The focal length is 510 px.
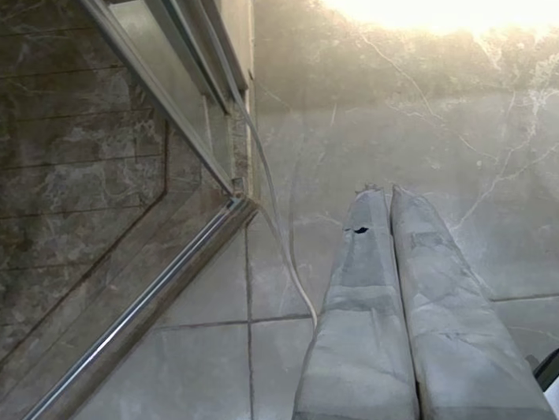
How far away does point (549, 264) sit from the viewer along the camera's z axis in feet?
2.299

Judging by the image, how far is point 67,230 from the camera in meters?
0.781

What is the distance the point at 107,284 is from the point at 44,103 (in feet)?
1.052

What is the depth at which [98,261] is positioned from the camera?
29.98 inches

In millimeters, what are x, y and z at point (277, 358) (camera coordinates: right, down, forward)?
(-5, 209, 711)

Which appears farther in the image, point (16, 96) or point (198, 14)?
point (16, 96)

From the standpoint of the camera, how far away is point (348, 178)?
78.2 centimetres

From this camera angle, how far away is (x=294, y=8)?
0.884m

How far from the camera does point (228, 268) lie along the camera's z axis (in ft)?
2.496

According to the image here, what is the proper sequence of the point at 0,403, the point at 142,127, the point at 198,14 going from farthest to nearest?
the point at 142,127, the point at 0,403, the point at 198,14

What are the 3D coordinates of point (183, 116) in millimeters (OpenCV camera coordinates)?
(-96, -92, 529)

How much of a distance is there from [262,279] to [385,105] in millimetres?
337

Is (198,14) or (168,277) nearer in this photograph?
(198,14)

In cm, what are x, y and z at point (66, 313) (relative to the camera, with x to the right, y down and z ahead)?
(-29.6, 14.5, 74.2)

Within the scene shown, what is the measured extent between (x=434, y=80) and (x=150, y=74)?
1.693 ft

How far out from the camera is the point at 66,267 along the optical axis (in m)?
0.763

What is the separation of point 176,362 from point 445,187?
468 mm

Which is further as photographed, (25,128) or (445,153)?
(25,128)

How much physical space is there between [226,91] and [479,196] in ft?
1.346

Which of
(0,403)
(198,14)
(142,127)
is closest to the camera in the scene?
(198,14)

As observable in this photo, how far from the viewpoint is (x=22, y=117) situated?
2.799 ft

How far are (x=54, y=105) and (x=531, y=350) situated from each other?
0.813 meters

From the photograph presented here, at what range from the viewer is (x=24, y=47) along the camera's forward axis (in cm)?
89.1
